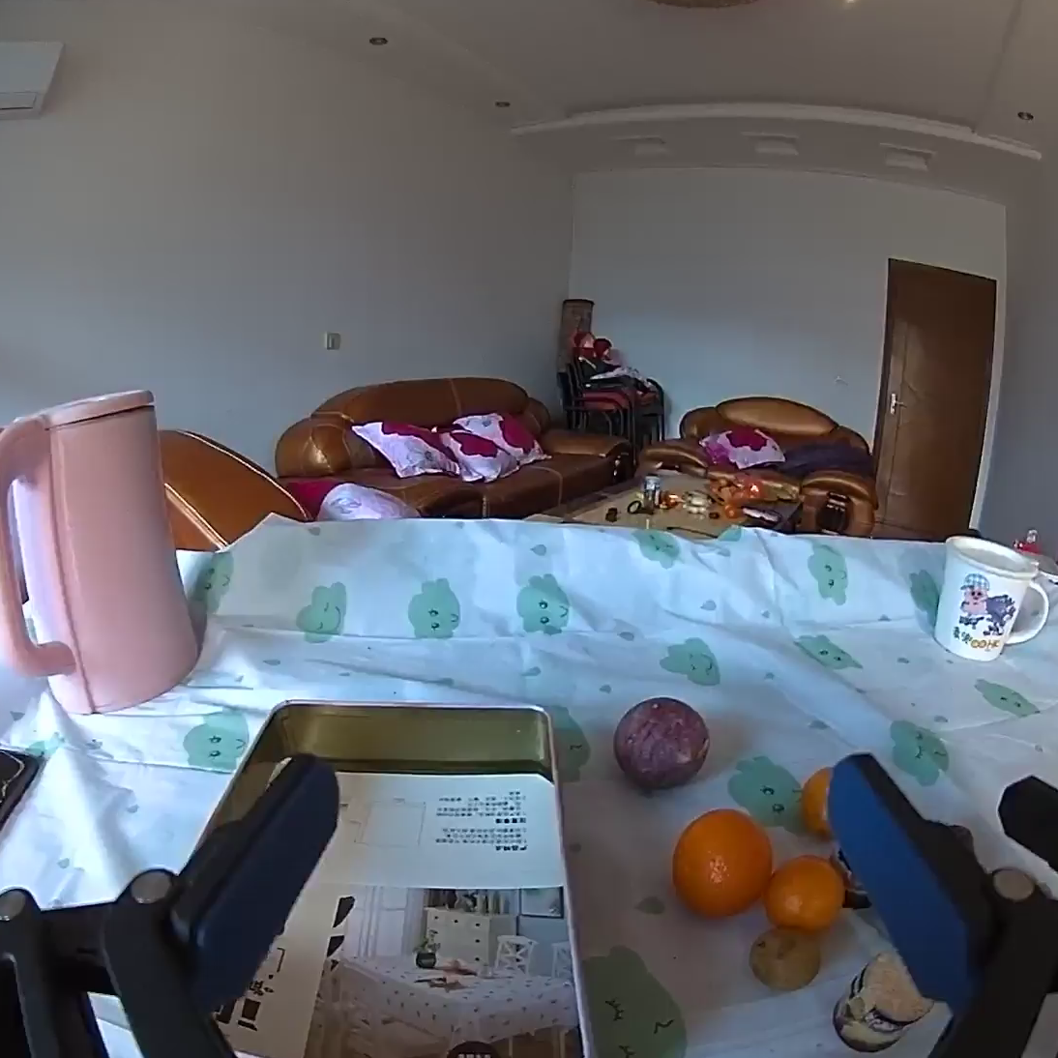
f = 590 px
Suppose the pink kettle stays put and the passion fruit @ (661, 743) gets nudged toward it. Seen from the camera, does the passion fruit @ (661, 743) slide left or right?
Left

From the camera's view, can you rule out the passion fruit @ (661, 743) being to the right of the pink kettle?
No

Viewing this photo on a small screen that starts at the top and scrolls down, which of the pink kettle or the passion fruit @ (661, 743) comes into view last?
The passion fruit

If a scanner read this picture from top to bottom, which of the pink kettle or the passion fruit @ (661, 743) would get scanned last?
The passion fruit

